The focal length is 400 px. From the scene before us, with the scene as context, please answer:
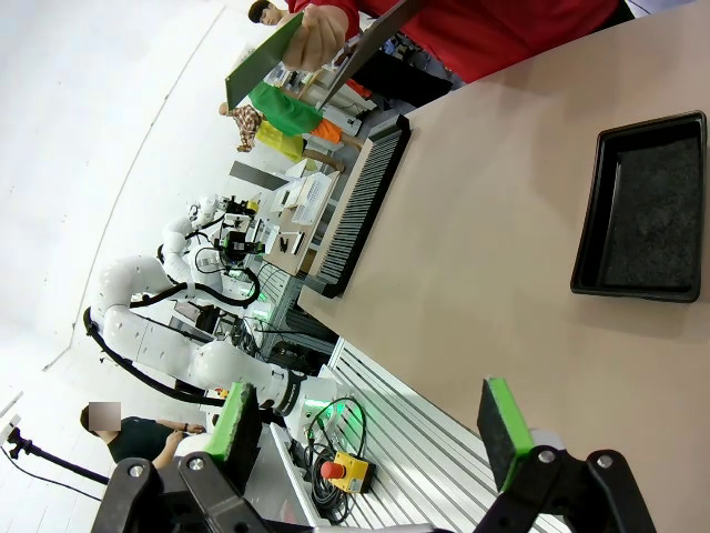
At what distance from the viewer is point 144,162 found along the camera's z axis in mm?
4278

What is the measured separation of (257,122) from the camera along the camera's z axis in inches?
167.61

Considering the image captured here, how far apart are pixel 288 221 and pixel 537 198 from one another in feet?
7.092

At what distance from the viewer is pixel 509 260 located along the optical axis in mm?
483

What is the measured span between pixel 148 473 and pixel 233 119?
192.77 inches

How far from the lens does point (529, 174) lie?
0.504 meters

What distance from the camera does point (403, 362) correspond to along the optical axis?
61.1 cm

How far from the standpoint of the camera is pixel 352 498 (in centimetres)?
82.4

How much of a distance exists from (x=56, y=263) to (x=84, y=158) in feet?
4.600

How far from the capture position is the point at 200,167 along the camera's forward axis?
14.874 feet

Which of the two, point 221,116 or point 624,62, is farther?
point 221,116

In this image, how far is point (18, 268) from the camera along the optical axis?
12.783 feet

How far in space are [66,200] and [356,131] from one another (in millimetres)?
3827

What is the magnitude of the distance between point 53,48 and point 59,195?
196.1 cm

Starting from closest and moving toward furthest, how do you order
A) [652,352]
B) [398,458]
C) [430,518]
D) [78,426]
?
[652,352]
[430,518]
[398,458]
[78,426]

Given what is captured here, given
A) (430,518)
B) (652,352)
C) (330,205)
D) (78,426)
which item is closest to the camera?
(652,352)

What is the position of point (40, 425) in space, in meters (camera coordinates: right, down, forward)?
(-2.996, 1.431, 2.736)

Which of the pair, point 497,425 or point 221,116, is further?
point 221,116

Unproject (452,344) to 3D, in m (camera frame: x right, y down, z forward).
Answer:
(0.128, 0.094, 0.524)

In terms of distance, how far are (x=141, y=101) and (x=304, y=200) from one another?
3.292 m

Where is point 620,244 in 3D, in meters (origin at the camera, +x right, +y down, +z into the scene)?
(0.259, -0.029, 0.334)

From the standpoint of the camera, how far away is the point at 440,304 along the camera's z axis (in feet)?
1.907

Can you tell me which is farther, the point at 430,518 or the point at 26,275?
the point at 26,275
